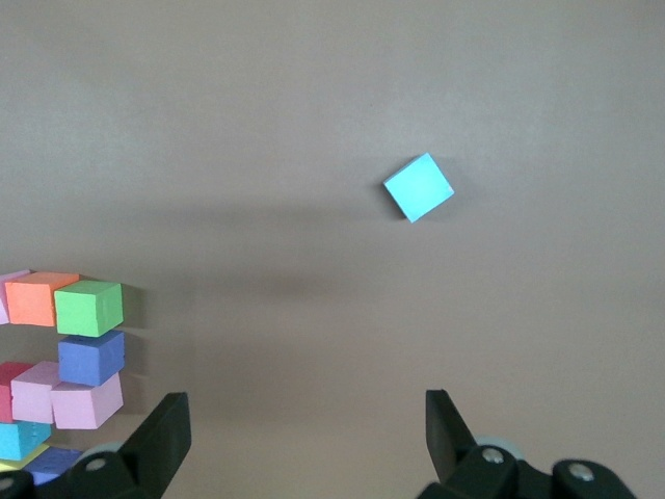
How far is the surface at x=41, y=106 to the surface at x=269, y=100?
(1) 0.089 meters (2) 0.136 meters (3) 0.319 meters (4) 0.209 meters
(3) 0.319 meters
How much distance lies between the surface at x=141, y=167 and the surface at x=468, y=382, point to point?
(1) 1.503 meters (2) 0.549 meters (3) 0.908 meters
(2) 0.549 meters
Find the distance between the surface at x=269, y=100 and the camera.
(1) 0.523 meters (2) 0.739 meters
(1) 0.523 meters
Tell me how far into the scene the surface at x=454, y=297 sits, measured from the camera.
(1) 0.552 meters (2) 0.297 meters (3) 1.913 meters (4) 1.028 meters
(1) 0.552 meters
